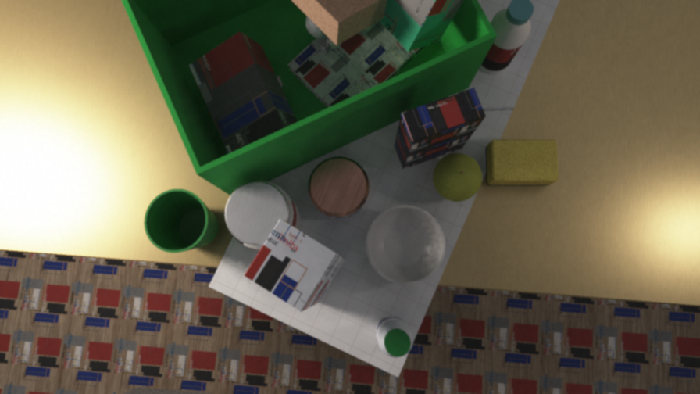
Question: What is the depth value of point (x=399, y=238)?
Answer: 29.3 inches

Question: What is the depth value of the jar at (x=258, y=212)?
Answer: 25.8 inches

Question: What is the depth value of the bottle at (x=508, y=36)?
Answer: 26.4 inches

